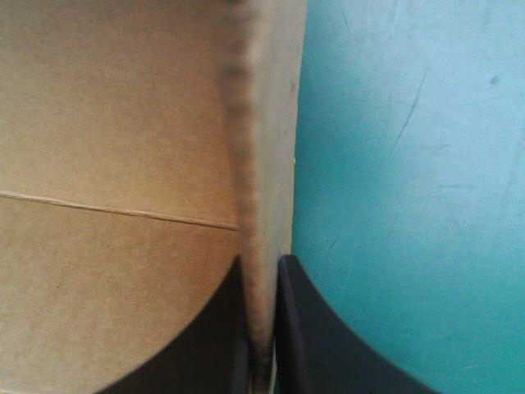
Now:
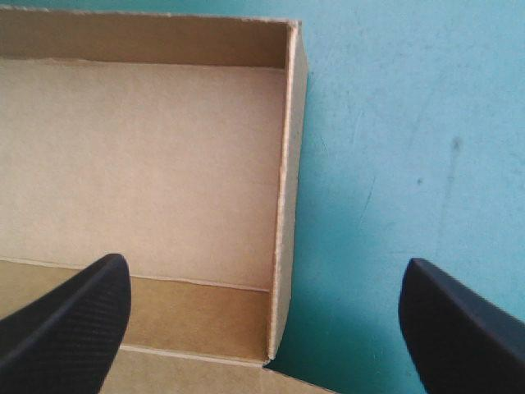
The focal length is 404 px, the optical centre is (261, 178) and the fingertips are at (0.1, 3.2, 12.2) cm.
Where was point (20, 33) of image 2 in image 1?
out of view
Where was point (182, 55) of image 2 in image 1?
out of view
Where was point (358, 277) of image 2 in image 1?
[389, 220]
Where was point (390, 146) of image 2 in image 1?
[452, 25]
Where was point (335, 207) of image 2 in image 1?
[361, 121]
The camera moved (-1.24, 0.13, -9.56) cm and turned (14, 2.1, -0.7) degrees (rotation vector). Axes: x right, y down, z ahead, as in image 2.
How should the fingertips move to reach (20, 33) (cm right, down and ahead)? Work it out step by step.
In image 1: out of view, so can't triangulate
Depth ≈ 27.6 cm
Right of the camera ≈ -16.3 cm
Down from the camera ≈ -9.8 cm
From the fingertips = (right, down, depth) - fingertips = (-16.3, -9.8, 27.6) - (0.1, 3.2, 12.2) = (-16.4, -13.0, 15.4) cm
Between the fingers? no
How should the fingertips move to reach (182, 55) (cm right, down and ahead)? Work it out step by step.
In image 1: out of view, so can't triangulate
Depth ≈ 30.2 cm
Right of the camera = (x - centre x) * depth / focal length = (182 - 261) * 30.2 / 404 = -5.9 cm
Down from the camera = (y - centre y) * depth / focal length = (55 - 178) * 30.2 / 404 = -9.2 cm
From the fingertips = (right, down, depth) - fingertips = (-5.9, -9.2, 30.2) - (0.1, 3.2, 12.2) = (-6.0, -12.4, 18.0) cm
Between the fingers? no
